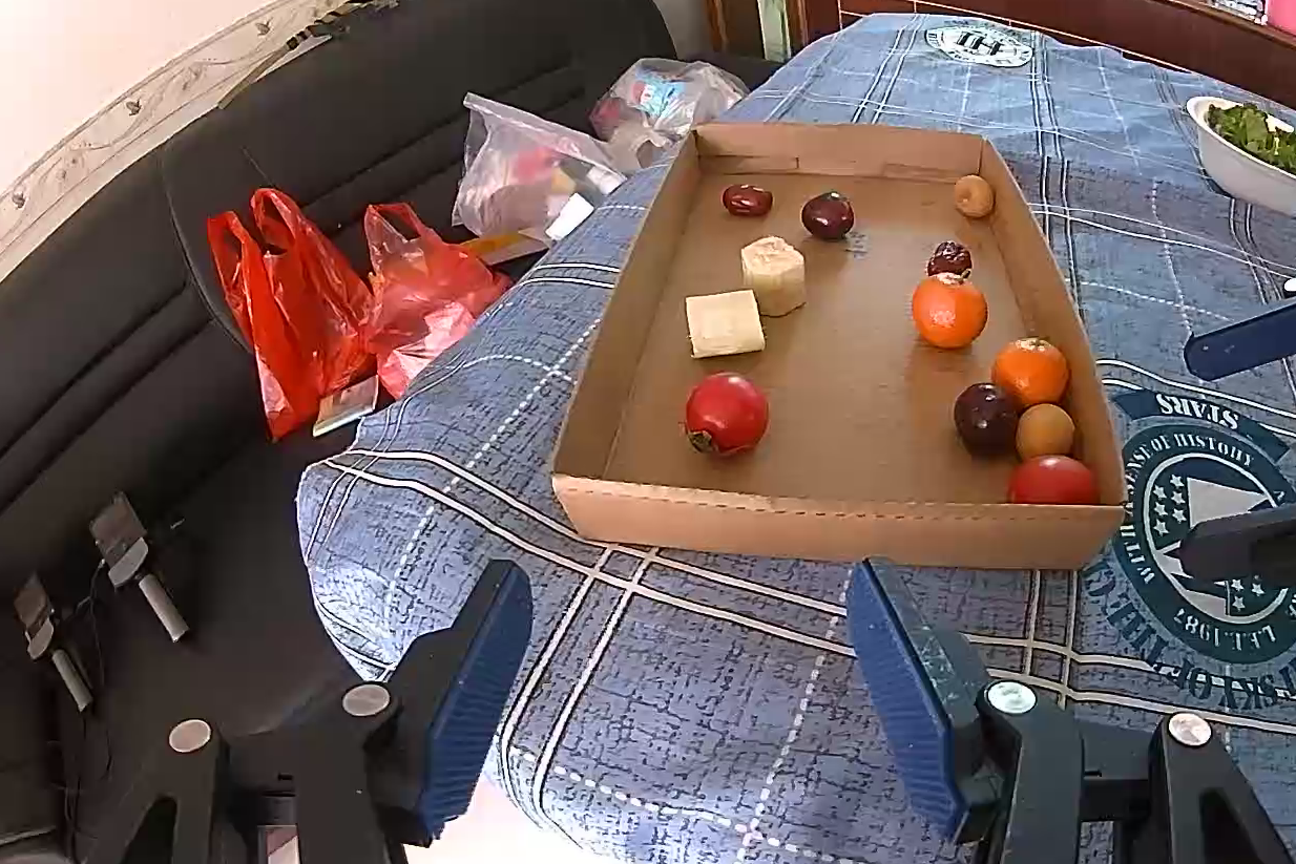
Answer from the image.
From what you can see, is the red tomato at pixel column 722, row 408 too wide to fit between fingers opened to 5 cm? Nope.
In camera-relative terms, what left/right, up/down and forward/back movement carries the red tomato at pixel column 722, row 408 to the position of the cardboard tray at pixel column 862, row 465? Right 5.6 cm; down 2.2 cm; forward 0.3 cm.
